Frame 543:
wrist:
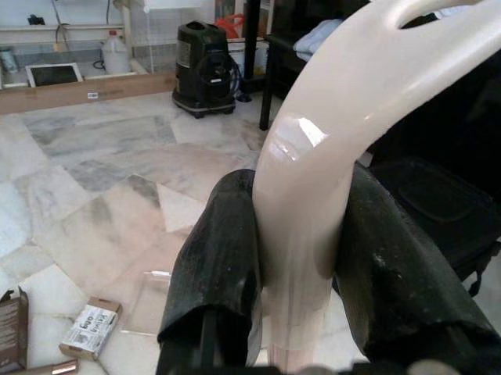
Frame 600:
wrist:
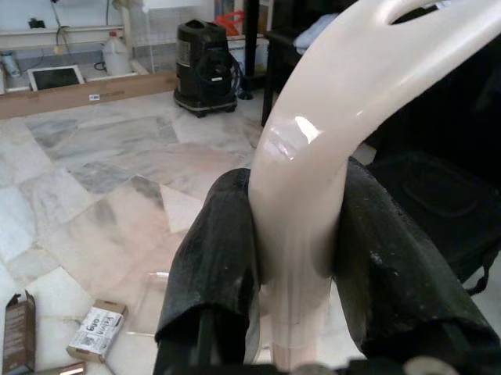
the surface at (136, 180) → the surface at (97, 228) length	0.248 metres
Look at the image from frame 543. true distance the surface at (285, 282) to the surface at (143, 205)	1.083 metres
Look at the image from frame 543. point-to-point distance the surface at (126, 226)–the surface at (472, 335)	1.044 metres
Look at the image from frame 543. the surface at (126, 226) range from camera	1.011 metres
